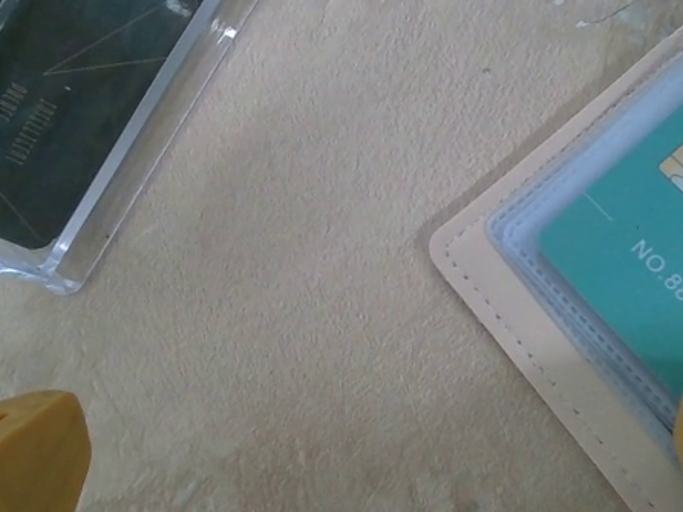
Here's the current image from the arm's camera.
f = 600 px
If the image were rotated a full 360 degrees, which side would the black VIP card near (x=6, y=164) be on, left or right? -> left
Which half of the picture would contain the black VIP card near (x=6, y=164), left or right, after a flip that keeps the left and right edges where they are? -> left
